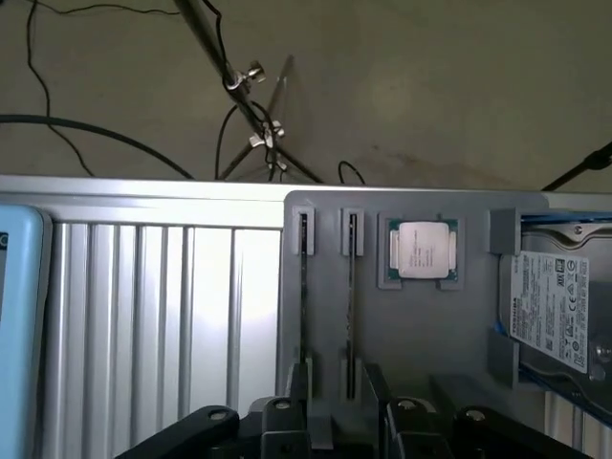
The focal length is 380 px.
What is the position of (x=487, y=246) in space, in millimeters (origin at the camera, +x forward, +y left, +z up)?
(293, -142, -10)

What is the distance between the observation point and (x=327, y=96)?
1.17 m

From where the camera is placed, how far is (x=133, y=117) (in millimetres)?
1180

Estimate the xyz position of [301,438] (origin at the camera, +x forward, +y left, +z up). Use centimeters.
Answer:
(8.3, 0.1, -4.5)

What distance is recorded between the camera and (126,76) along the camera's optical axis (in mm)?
1184

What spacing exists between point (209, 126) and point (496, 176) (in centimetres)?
90.6

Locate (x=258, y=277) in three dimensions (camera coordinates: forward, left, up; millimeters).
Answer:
(306, 38, -36)

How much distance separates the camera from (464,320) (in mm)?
294

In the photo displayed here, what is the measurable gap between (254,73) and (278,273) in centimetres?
30.5

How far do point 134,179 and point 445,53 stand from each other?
46.01 inches

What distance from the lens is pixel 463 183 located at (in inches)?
45.65

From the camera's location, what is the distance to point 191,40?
1.18 metres

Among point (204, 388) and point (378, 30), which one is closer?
point (204, 388)

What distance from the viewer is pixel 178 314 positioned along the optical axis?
306mm

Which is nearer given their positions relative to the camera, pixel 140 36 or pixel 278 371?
pixel 278 371

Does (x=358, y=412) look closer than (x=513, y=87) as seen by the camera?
Yes

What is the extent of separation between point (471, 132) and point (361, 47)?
1.426ft

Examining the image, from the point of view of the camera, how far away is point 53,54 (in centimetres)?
118.9

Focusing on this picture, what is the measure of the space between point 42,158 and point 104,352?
45.19 inches

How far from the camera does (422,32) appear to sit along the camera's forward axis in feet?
3.85

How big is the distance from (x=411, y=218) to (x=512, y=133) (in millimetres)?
1082
